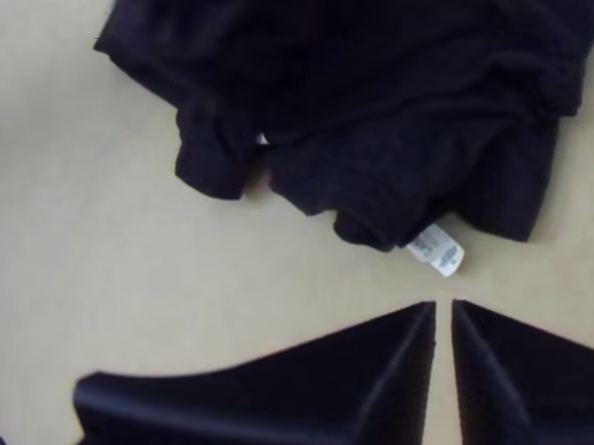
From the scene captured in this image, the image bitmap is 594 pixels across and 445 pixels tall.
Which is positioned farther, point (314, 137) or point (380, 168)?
point (314, 137)

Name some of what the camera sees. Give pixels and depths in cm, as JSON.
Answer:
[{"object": "white tag", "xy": [435, 250], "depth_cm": 23.9}, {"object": "shirt", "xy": [447, 28], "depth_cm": 21.9}]

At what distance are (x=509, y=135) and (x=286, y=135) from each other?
11.0 cm

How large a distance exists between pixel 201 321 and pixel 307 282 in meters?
0.07

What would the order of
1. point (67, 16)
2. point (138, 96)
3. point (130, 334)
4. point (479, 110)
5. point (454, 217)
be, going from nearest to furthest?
point (479, 110), point (454, 217), point (130, 334), point (138, 96), point (67, 16)

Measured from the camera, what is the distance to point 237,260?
285mm

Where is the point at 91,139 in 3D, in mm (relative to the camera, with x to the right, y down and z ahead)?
(-164, -59, 362)

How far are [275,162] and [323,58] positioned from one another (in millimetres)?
58

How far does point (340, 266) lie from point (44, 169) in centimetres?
28.0

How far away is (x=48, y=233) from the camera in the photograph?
14.42 inches

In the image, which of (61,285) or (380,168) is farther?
(61,285)

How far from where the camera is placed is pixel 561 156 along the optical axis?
220 millimetres

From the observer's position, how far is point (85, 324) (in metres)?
0.33

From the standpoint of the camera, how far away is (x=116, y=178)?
341mm

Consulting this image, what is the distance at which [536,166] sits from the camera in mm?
209

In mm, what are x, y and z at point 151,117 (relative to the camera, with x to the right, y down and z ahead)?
(-106, -70, 337)

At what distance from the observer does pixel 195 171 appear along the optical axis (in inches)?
11.38

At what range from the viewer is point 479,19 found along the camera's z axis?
21.3 centimetres
